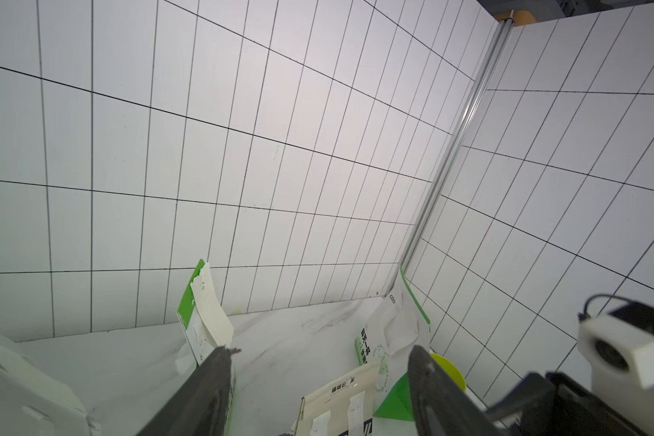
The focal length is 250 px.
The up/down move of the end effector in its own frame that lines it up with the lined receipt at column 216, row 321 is 24.8 cm down.
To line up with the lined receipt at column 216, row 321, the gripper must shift left.
